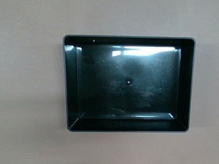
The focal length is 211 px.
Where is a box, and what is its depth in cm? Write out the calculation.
Location: (128, 124)
Opposite edges: (65, 83), (191, 84)
Apparent size = √((191 − 65)² + (84 − 83)²) = 126 px
Real size ≈ 33.4 cm
Depth = focal length × real size ÷ apparent size = 211 × 33.4 ÷ 126 = 55.9 cm
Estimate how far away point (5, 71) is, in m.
0.607
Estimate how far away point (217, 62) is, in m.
0.616
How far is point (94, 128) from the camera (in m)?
0.572
